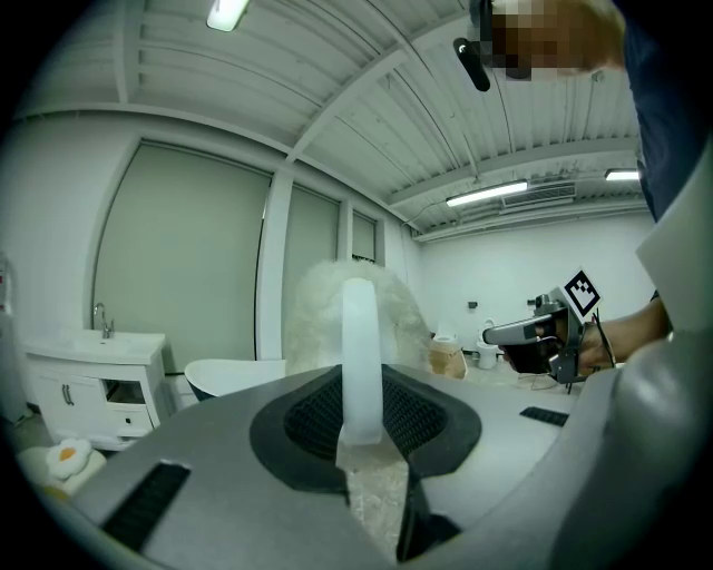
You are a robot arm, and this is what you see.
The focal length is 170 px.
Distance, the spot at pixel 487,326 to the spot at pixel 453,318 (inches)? ~28.0in
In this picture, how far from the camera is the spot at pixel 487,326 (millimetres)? ~2369mm
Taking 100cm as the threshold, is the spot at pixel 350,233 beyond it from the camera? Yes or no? Yes
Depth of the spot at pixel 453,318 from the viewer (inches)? ~119.1in
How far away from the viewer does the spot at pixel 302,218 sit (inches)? ~70.8in
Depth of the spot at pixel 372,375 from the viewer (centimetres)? ~8.7cm
